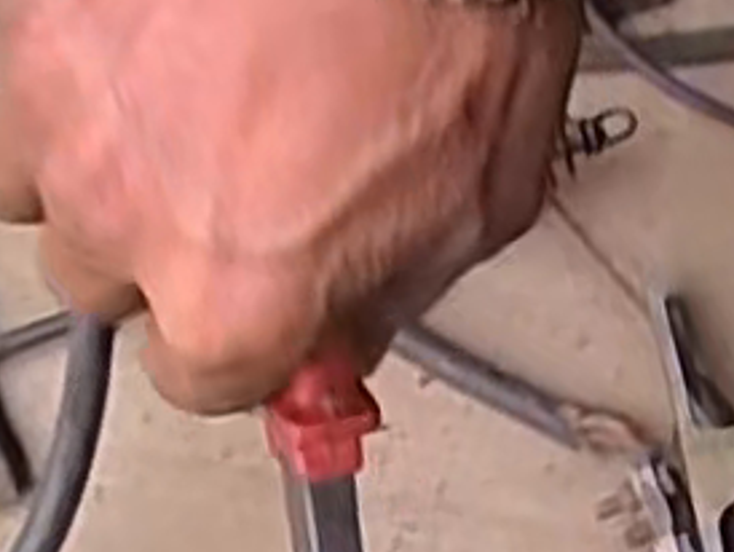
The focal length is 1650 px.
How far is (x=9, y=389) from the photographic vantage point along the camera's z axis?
1.921 feet

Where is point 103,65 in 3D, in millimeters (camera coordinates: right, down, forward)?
(-40, -32, 258)

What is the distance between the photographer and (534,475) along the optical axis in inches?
21.94

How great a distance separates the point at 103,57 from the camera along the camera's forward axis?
0.258 metres

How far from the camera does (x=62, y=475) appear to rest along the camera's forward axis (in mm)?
494

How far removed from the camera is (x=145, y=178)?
258mm

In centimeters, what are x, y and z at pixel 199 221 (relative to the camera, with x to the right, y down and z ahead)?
(-2.5, -0.8, 25.6)

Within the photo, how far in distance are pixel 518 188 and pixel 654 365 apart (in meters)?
0.324

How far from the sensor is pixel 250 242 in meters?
0.255

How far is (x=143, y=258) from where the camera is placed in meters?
0.263

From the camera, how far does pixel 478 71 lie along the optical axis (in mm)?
246

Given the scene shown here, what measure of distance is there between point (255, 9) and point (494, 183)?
49mm

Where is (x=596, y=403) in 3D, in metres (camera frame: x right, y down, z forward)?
(0.080, 0.045, 0.575)

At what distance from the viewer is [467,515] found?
1.809 ft

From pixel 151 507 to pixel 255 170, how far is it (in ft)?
1.047
